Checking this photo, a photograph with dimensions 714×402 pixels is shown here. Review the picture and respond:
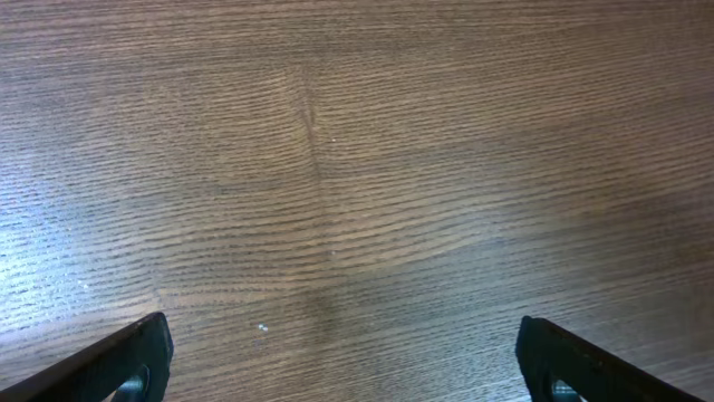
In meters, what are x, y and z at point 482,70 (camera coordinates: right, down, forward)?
(0.068, -0.068, 0.190)

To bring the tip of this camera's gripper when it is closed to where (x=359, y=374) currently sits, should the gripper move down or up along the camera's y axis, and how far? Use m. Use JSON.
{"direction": "down", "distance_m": 0.045}

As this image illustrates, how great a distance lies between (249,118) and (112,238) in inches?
3.07

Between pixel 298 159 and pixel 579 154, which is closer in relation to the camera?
pixel 298 159

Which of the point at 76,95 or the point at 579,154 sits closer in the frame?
the point at 76,95

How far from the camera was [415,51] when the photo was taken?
18.5cm

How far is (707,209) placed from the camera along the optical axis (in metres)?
0.204

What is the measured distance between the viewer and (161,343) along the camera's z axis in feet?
0.293

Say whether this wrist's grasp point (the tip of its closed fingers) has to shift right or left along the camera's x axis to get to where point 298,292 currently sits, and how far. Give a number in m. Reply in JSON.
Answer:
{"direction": "left", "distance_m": 0.025}

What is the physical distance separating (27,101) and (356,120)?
0.142m

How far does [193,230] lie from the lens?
158mm

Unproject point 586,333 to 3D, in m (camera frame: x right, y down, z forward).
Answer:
(0.119, 0.069, 0.184)

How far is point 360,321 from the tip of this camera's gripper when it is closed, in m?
0.075

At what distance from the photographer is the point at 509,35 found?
0.640 feet

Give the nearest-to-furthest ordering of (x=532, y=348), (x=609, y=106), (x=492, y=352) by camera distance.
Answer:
(x=532, y=348) → (x=492, y=352) → (x=609, y=106)

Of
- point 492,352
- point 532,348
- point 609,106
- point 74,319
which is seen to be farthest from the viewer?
point 609,106

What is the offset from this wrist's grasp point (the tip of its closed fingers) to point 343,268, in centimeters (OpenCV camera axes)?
(-0.5, -0.3, 7.3)

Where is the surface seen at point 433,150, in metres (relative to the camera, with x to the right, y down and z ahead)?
(0.040, -0.025, 0.181)

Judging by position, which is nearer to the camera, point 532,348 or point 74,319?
point 532,348

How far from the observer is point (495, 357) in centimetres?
17.5

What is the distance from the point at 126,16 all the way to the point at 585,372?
21.1cm

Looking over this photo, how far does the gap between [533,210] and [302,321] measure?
128 millimetres

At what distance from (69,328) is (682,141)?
0.323 m

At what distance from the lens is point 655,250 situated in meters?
0.196

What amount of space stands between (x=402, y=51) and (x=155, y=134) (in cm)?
12.4

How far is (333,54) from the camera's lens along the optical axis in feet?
0.582

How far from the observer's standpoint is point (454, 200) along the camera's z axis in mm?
180
